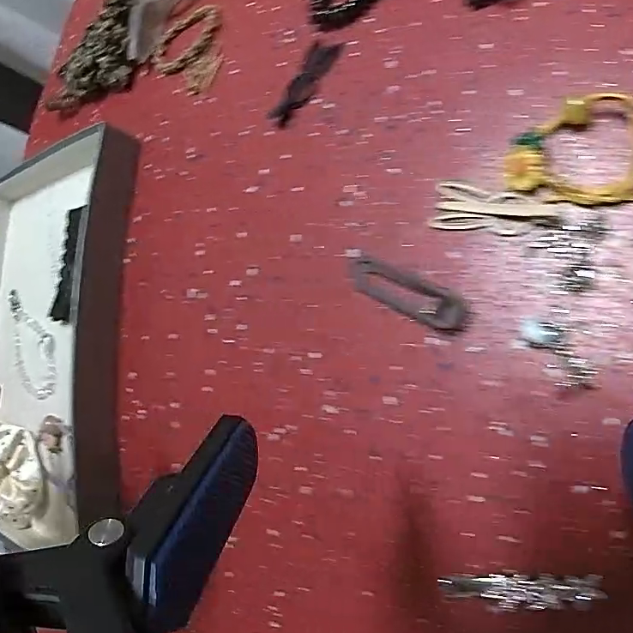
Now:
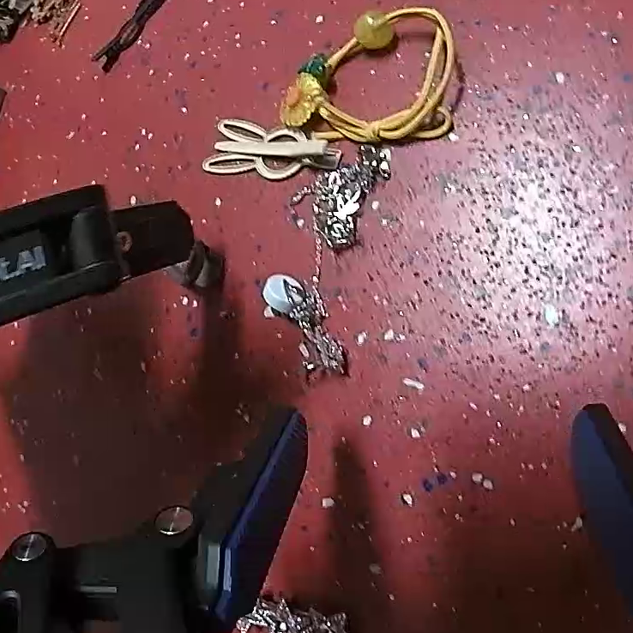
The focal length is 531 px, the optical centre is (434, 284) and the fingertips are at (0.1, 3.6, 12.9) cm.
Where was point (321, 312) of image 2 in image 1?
[569, 342]
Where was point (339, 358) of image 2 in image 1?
[587, 376]
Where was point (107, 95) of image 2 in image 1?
[291, 152]
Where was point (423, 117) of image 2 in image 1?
[631, 185]
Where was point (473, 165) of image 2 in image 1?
out of view
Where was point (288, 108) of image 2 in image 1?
[513, 174]
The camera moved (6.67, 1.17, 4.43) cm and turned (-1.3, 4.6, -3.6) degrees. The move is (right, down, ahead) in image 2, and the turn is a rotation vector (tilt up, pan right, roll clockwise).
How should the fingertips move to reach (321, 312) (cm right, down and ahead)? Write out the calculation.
In image 1: (569, 342)
Lens distortion: small
With the camera's turn undone = (569, 342) rotated by (1.3, -4.6, 3.6) degrees = (521, 336)
Disparity in x = 521 - 321 = 200 px
Pixels from centre = 521 - 434 = 87 px
Depth = (focal length × move right - pixels from centre × move ahead) / disparity = (531 × 6.67 - 87 × 4.43) / 200 = (3541.77 - 385.41) / 200 = 3156.36 / 200 = 15.8 cm
Right of the camera = (x - centre x) × depth / focal length = (321 - 434) × 15.8 / 531 = -3.4 cm
Down from the camera = (y - centre y) × depth / focal length = (312 - 284) × 15.8 / 531 = 0.8 cm
From the fingertips = (right, down, depth) - fingertips = (-3.4, 0.8, 15.8) - (0.1, 3.6, 12.9) = (-3.5, -2.8, 2.9) cm
Would the fingertips close on that exact spot? no
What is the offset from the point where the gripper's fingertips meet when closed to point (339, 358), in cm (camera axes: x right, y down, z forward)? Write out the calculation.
In image 1: (587, 376)
Lens distortion: small
With the camera's turn undone = (587, 376) rotated by (1.3, -4.6, 3.6) degrees = (536, 370)
Disparity in x = 536 - 339 = 197 px
Pixels from centre = 536 - 434 = 102 px
Depth = (focal length × move right - pixels from centre × move ahead) / disparity = (531 × 6.67 - 102 × 4.43) / 197 = (3541.77 - 451.86) / 197 = 3089.91 / 197 = 15.7 cm
Right of the camera = (x - centre x) × depth / focal length = (339 - 434) × 15.7 / 531 = -2.8 cm
Down from the camera = (y - centre y) × depth / focal length = (358 - 284) × 15.7 / 531 = 2.2 cm
From the fingertips = (right, down, depth) - fingertips = (-2.8, 2.2, 15.7) - (0.1, 3.6, 12.9) = (-2.9, -1.4, 2.8) cm
Would the fingertips close on that exact spot? no
